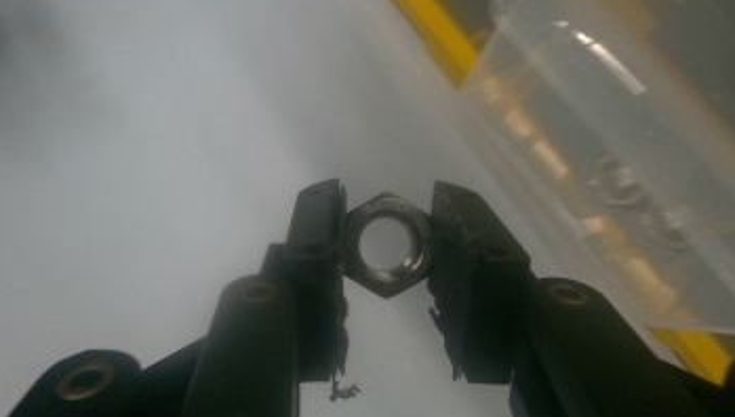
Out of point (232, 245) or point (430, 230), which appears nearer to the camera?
point (430, 230)

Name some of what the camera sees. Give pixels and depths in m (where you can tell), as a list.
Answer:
- yellow-framed organizer (415, 7): 0.305 m
- white table (108, 154): 0.285 m
- clear plastic drawer (620, 133)
- dark hex nut (384, 245)

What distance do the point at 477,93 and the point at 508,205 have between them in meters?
0.077

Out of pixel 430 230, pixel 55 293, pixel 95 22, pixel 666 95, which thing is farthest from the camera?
pixel 95 22

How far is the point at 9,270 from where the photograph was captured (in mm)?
263

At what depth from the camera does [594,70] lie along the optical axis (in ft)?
0.733

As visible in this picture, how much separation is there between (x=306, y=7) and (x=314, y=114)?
8.4 cm

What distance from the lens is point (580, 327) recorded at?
6.5 cm

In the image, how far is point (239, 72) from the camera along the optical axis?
30.7 centimetres

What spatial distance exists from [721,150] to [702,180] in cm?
1.8

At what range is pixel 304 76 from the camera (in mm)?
312

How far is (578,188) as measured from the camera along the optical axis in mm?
287

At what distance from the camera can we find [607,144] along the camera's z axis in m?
0.247

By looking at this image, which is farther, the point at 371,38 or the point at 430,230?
the point at 371,38

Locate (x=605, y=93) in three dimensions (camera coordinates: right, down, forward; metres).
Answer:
(0.115, -0.056, 0.227)

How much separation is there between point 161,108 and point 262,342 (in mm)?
279

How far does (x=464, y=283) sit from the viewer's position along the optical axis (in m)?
0.079

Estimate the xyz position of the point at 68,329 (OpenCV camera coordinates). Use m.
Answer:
(-0.176, 0.072, 0.260)
